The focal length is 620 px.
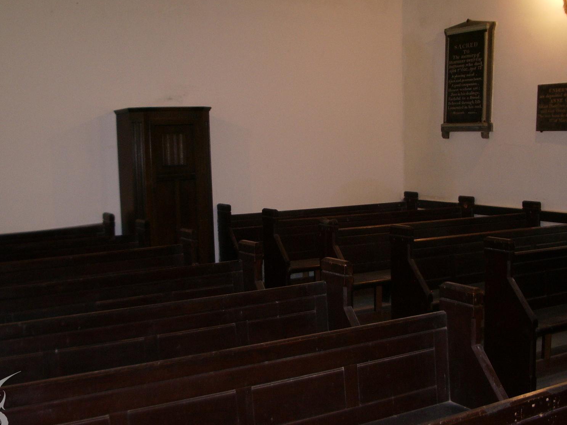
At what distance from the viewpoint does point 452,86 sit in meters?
7.30

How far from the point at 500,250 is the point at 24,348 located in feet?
8.75

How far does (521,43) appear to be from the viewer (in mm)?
6590

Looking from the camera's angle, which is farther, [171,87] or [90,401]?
[171,87]

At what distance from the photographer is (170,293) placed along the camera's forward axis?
127 inches

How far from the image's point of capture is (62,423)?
6.13 feet

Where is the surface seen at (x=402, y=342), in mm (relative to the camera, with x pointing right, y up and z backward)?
(473, -521, -2456)

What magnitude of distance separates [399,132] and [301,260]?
299 cm

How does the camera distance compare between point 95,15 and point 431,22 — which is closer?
point 95,15

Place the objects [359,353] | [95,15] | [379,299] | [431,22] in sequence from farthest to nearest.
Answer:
[431,22] > [95,15] > [379,299] > [359,353]

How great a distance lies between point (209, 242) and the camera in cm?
661

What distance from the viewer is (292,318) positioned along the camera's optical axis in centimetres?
307

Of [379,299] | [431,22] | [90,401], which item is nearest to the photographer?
[90,401]

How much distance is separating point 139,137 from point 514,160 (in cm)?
397

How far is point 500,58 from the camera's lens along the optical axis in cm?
681

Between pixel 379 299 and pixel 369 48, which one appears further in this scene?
pixel 369 48

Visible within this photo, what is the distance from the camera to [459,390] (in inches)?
99.1

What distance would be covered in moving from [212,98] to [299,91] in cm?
115

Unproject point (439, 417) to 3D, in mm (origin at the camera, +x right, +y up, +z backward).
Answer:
(604, -795, -2384)

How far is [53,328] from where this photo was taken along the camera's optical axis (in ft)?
8.43

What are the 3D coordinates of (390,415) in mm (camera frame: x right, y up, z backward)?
(417, -795, -2397)

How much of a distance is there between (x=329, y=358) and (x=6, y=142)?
16.1ft

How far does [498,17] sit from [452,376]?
17.6 feet
